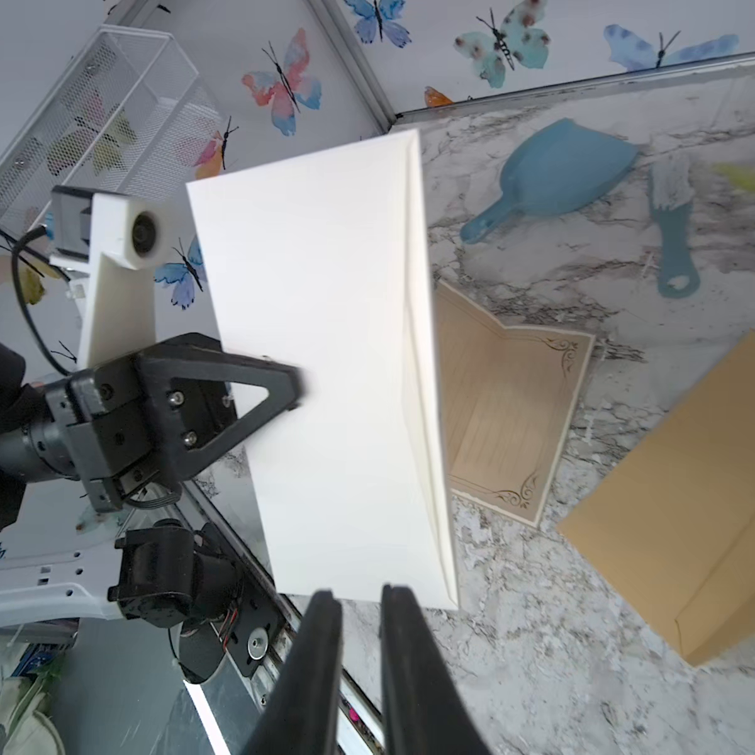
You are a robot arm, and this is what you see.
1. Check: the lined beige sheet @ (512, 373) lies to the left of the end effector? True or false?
False.
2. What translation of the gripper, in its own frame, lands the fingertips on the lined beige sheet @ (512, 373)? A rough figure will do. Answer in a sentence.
The TCP reaches the lined beige sheet @ (512, 373) after a tool-frame translation of 17 centimetres right, 11 centimetres down and 34 centimetres forward.
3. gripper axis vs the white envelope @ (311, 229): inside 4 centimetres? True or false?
False.
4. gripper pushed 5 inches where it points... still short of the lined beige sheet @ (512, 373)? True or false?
True.
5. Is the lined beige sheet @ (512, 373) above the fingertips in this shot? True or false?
True.
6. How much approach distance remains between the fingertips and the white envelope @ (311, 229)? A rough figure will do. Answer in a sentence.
The fingertips would draw level with the white envelope @ (311, 229) after a forward move of 12 centimetres.
